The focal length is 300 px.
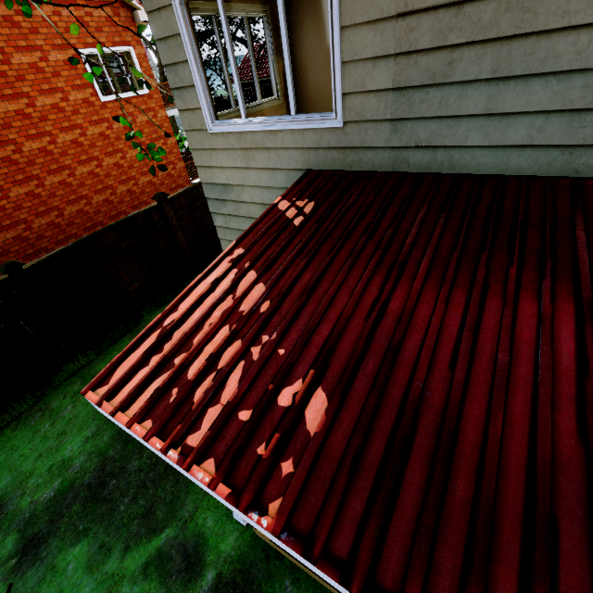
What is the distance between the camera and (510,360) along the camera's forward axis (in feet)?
5.09

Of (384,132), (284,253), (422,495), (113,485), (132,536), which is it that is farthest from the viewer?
(113,485)

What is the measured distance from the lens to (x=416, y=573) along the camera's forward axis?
1.06m

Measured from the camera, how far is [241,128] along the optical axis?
3.82 metres

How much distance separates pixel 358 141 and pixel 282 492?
3243 millimetres

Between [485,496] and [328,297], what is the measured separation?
132 cm

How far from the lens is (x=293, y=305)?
2148 millimetres

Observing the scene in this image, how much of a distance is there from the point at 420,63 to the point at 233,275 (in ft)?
8.01

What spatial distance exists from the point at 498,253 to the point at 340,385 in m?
1.51

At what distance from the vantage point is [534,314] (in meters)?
1.71

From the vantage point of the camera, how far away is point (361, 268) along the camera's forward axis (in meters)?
2.28

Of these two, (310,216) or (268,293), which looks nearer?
(268,293)

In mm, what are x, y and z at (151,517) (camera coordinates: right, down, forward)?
(-2027, 3089, 4145)

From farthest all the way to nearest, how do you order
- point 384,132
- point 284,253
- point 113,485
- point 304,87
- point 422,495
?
point 304,87, point 113,485, point 384,132, point 284,253, point 422,495

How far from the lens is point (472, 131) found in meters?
2.66

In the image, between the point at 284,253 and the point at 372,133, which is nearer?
the point at 284,253

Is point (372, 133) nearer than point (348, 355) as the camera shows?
No

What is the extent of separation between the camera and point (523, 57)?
88.3 inches

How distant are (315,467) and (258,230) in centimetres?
220

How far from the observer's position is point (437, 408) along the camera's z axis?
146 centimetres

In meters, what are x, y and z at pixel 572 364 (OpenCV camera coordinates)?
(1.37, 0.34, 1.48)

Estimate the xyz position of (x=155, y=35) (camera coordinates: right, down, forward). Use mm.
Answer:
(-1746, -3223, 3664)

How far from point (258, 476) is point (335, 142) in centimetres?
328
